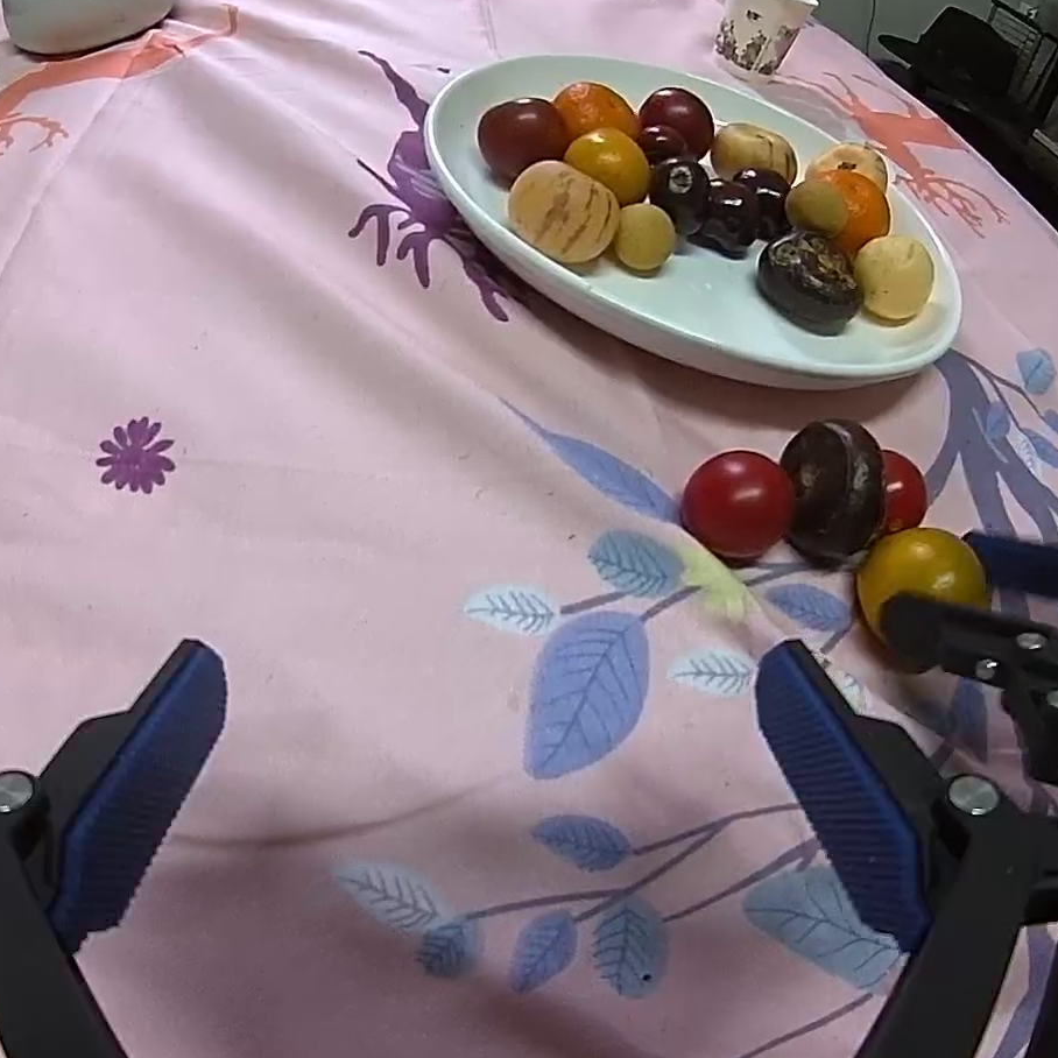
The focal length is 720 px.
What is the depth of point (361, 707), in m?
0.16
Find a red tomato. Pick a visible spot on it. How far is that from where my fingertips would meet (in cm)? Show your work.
Where the fingertips would meet: pixel (486, 634), depth ≈ 13.1 cm
Red tomato: pixel (736, 499), depth ≈ 19.1 cm
Ahead = object depth − fingertip depth = 19.1 − 13.1 = 6.0 cm
Right of the fingertips ≈ 6.9 cm
Down from the fingertips ≈ -2.0 cm
Distance = √(ahead² + right² + down²) = √(6.0² + 6.9² + (-2.0)²) = 9.4 cm
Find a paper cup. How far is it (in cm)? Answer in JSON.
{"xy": [763, 20], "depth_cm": 43.5}
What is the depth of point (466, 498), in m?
0.20
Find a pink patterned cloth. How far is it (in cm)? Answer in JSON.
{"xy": [90, 361], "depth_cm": 21.2}
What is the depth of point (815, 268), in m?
0.26
